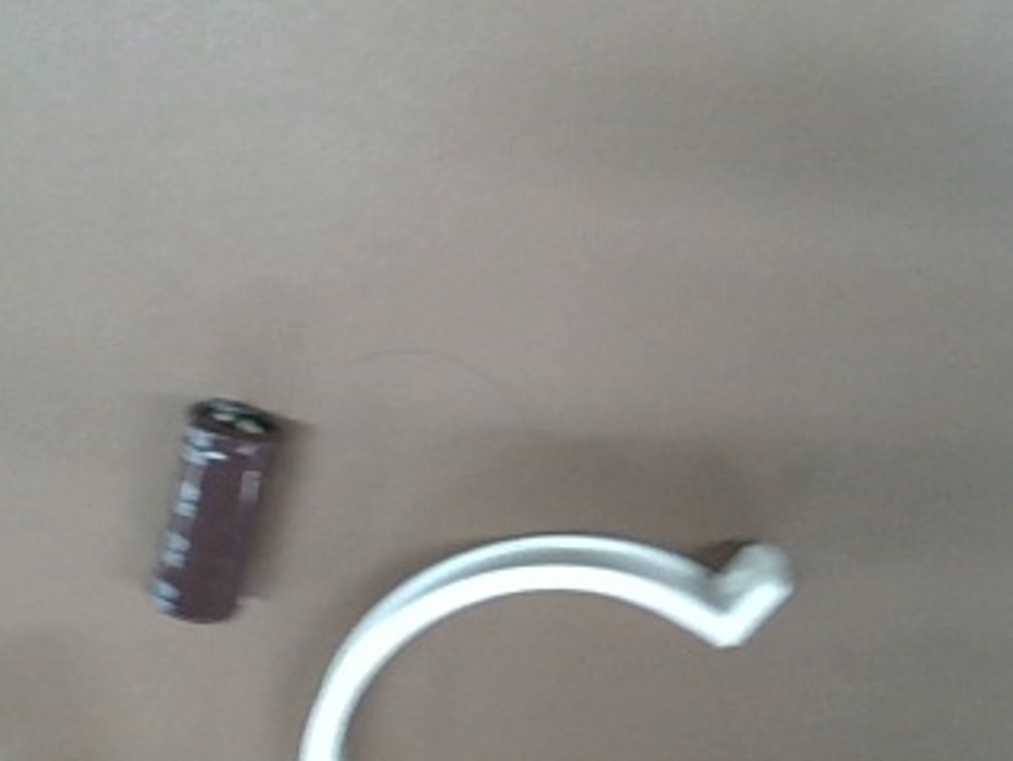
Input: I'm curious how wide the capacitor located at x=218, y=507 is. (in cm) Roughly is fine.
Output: 3
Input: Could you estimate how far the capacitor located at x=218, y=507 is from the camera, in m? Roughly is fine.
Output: 0.36
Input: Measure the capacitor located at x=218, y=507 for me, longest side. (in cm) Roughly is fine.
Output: 7
